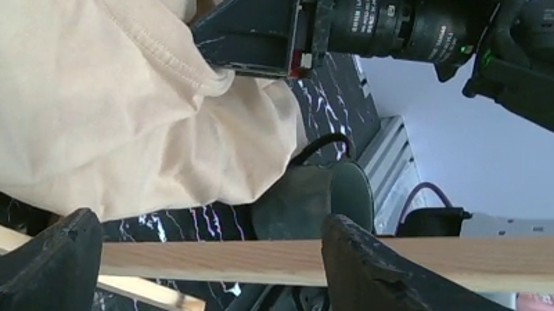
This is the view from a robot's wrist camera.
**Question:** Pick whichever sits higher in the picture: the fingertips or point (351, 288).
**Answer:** The fingertips.

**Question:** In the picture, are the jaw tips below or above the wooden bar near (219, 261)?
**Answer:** Above.

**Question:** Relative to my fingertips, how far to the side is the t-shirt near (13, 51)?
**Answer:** 3.9 in to the left.

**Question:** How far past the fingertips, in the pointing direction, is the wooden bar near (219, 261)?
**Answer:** 1.3 in.

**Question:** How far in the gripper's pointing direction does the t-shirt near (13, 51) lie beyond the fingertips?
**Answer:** 4.8 in.

